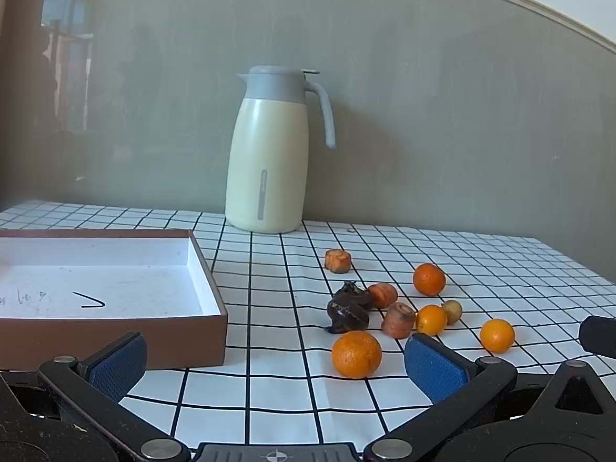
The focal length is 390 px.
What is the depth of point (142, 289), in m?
0.407
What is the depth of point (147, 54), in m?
0.673
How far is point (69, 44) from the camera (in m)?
0.651
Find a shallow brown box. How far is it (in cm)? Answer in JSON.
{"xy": [15, 299], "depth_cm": 33.9}
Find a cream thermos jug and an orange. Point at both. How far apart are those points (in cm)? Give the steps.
Cream thermos jug: pixel (270, 147), depth ≈ 60.9 cm
Orange: pixel (357, 353), depth ≈ 29.2 cm
Difference across the image ≈ 24.7 cm
Depth difference = 60.9 - 29.2 = 31.7 cm
Total distance = √(difference across the image² + depth difference²) = √(24.7² + 31.7²) = 40.2 cm
